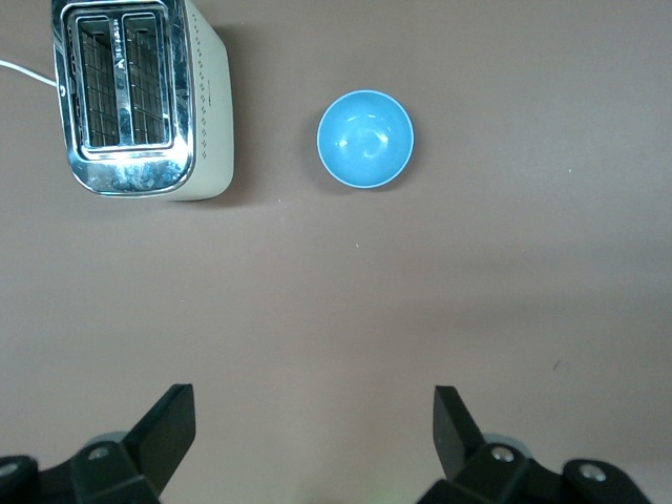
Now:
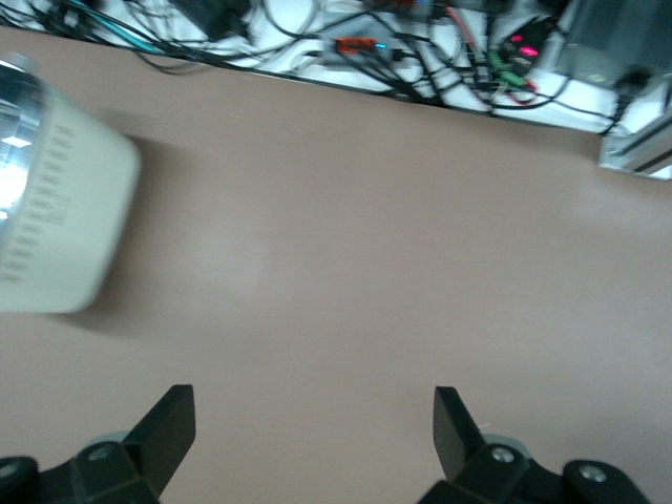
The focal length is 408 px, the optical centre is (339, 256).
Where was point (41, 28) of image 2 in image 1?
out of view
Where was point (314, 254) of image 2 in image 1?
[404, 82]
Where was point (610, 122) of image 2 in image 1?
out of view
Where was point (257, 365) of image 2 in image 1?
[387, 185]
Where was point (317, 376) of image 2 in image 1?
[436, 177]
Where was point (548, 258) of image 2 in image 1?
[592, 25]
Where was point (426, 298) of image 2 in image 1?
[503, 89]
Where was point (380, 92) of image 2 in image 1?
out of view
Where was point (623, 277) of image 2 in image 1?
[655, 20]
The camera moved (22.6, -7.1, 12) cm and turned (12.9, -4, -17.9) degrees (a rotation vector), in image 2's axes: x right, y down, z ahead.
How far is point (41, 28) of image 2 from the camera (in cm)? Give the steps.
Same point in image 1: out of view, so can't triangulate
Depth by eye ~ 61.0 cm
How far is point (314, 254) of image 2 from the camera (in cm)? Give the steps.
Same point in image 1: (404, 82)
Lens distortion: small
Without the rotation = (404, 82) rotated by (-12.9, 4, 17.9) degrees = (463, 210)
Parallax in x = 463 - 314 = 149 px
Pixels from centre = 463 - 339 = 124 px
Depth = (focal length * move right - pixels from centre * move ahead) / parallax = (408 * 22.6 - 124 * 12) / 149 = (9220.8 - 1488) / 149 = 7732.8 / 149 = 51.9 cm
